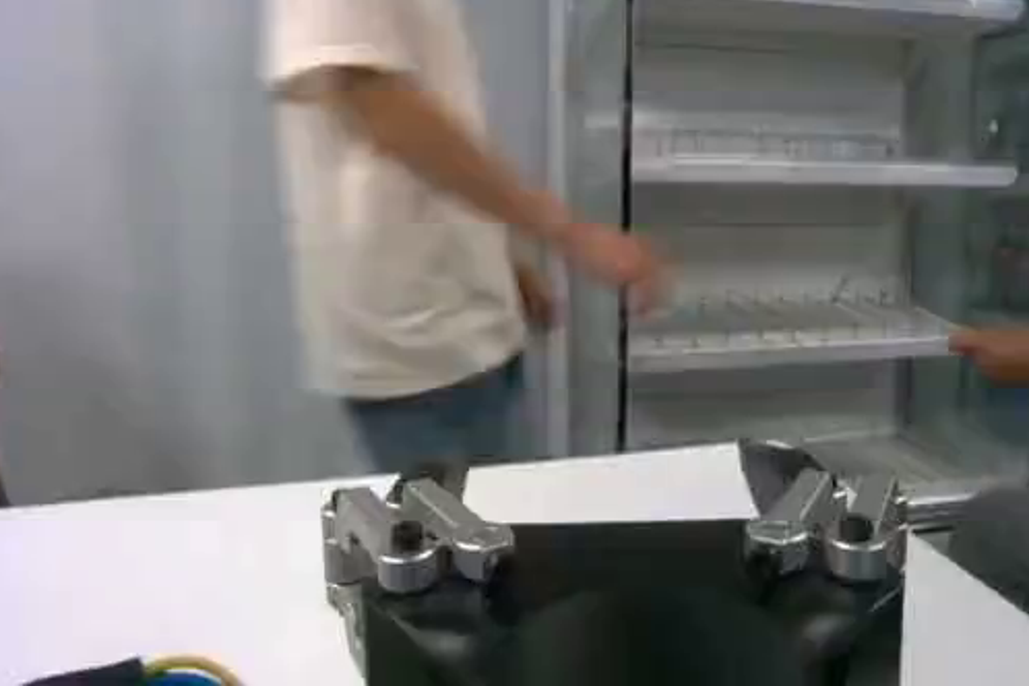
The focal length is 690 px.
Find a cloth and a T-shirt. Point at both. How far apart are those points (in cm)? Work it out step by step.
Cloth: pixel (449, 426), depth ≈ 88.5 cm
T-shirt: pixel (412, 323), depth ≈ 82.1 cm
Difference across the image ≈ 13.7 cm
Depth difference = 88.5 - 82.1 = 6.4 cm
Straight-line distance = √(difference across the image² + depth difference²) = √(13.7² + 6.4²) = 15.1 cm
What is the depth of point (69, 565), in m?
0.473
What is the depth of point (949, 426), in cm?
184.3
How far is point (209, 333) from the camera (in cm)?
174.5
